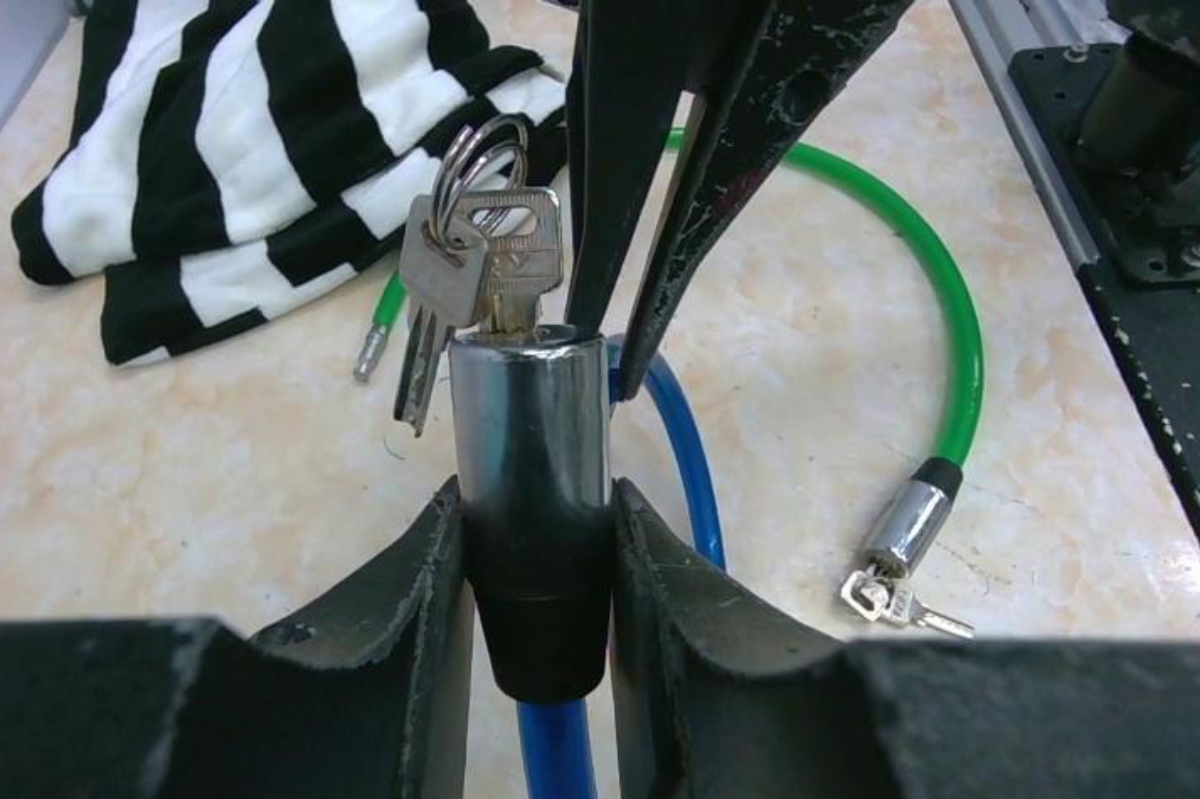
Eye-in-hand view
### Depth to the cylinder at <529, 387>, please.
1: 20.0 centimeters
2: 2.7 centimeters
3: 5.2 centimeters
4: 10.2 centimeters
4

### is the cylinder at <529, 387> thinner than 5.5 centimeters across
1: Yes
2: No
1

